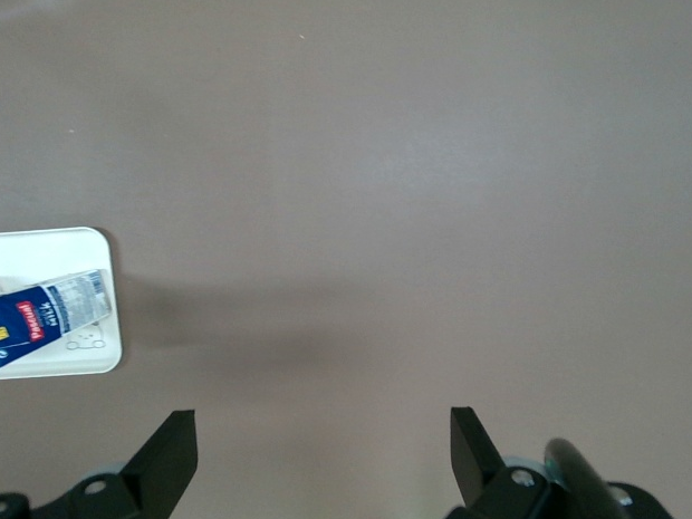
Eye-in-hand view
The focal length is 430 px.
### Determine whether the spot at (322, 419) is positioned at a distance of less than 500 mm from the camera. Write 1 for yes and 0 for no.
0

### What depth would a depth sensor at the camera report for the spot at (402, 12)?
589 mm.

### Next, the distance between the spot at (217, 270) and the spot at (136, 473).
542 mm.

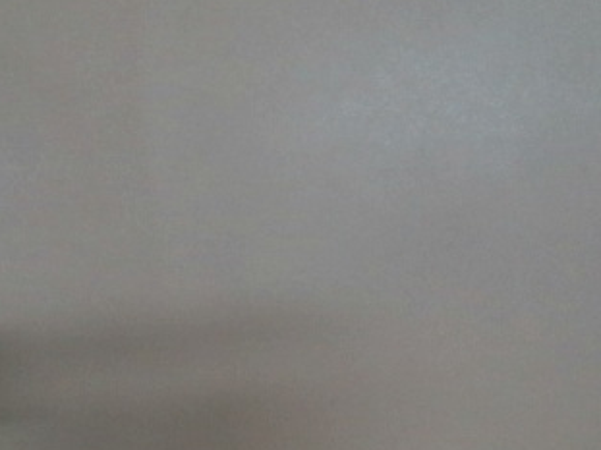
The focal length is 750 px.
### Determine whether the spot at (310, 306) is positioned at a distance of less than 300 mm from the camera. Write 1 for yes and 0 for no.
0

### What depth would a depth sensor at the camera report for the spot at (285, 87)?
624 mm.

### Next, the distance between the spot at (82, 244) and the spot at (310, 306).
202 mm.

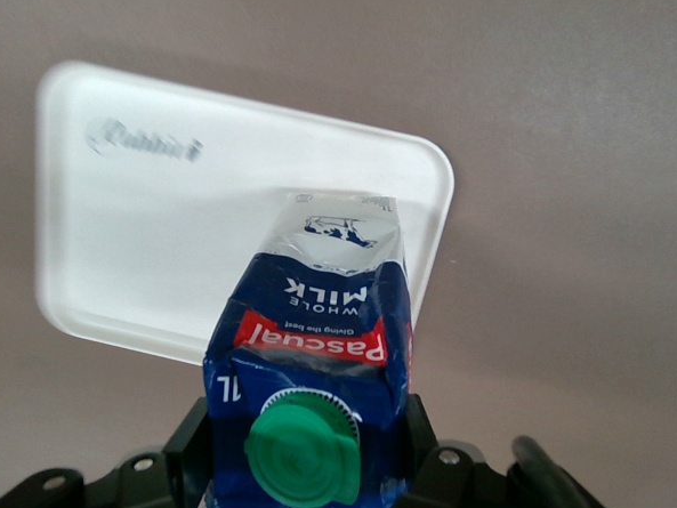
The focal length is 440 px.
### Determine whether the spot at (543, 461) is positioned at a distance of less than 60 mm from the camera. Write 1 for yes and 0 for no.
0

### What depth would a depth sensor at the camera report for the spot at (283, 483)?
121 mm.

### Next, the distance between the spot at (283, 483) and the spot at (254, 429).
17 mm.

